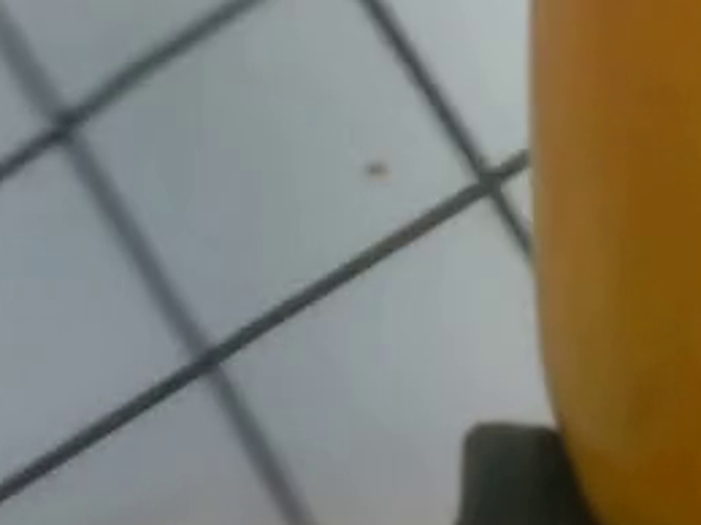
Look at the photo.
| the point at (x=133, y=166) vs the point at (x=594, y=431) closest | the point at (x=594, y=431) |
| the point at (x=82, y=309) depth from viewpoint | 25 centimetres |
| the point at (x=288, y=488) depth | 24 centimetres |
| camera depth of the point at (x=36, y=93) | 25 centimetres |
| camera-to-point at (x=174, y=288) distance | 24 centimetres |
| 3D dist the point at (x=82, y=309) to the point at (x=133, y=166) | 2 centimetres |
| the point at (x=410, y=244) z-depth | 23 centimetres |
